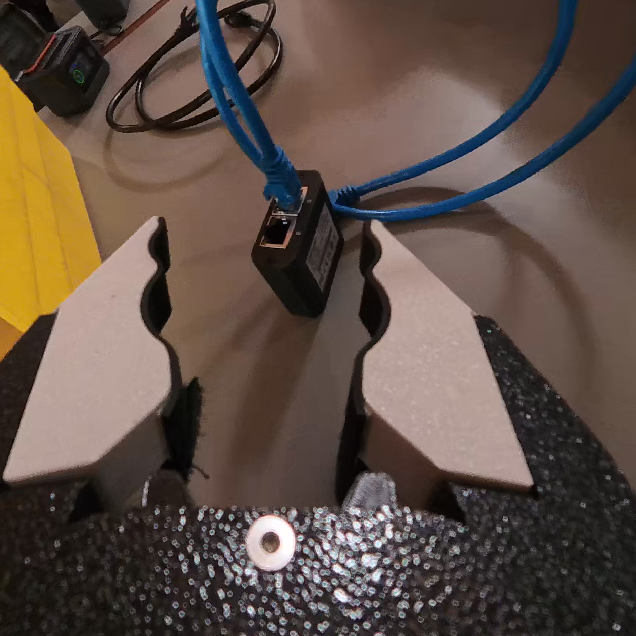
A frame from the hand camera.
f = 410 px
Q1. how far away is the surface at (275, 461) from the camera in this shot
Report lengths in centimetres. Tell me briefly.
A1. Around 18.6 cm.

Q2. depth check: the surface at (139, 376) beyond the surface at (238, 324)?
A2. no

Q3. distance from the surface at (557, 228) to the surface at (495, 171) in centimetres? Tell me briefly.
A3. Around 4.3 cm.

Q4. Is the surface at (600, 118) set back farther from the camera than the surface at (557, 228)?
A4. no

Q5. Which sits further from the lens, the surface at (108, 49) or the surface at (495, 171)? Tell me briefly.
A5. The surface at (108, 49) is the more distant one.

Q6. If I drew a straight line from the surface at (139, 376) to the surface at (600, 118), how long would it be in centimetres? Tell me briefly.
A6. Just about 18.2 cm.

